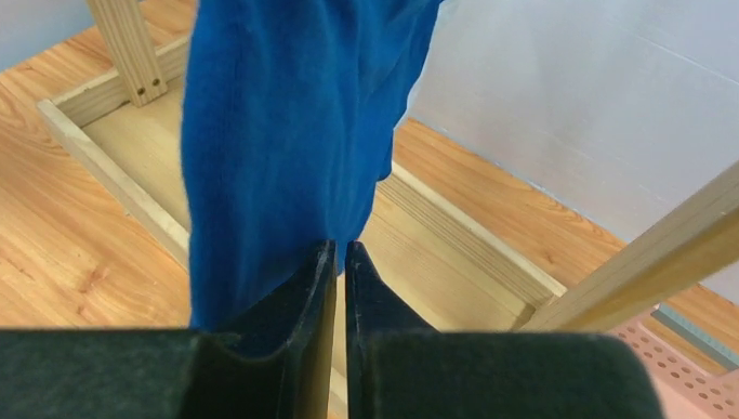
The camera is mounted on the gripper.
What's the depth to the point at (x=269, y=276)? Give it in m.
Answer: 0.131
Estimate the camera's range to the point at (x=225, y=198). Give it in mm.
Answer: 104
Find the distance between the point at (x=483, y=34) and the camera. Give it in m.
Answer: 0.514
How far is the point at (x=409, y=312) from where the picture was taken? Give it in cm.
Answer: 8.9
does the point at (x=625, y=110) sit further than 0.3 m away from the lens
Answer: yes
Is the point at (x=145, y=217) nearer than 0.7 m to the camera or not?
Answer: yes
